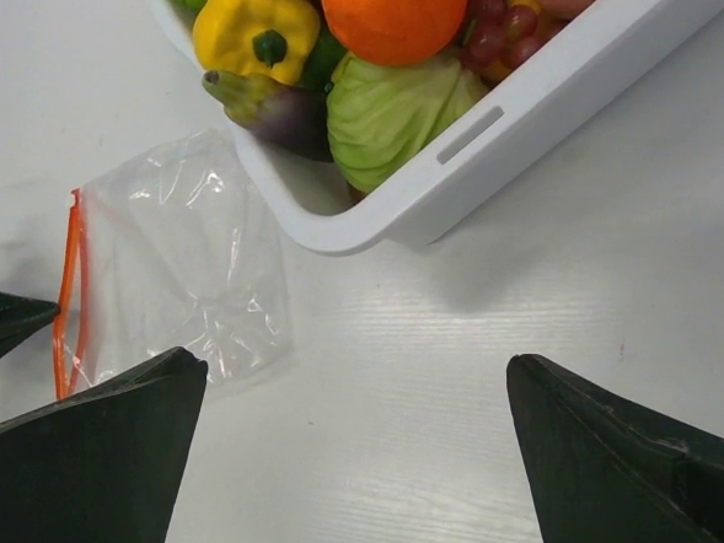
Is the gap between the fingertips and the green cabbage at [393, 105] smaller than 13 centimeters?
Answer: Nope.
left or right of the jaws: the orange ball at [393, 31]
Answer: Right.
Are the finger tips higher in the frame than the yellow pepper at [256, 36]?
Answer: Nope.
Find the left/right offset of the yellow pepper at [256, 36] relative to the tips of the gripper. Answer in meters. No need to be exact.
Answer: Left: 0.06 meters.
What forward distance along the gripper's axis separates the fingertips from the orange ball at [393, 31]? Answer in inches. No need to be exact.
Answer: 7 inches.
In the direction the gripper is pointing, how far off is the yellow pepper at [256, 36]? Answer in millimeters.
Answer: 241 millimeters.
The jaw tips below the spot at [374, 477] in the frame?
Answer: Nope.
